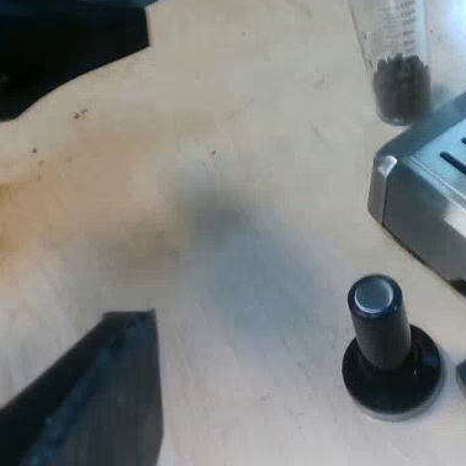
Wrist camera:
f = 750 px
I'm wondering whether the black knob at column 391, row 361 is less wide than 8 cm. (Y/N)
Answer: Y.
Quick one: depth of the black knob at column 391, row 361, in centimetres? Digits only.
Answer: 35.8
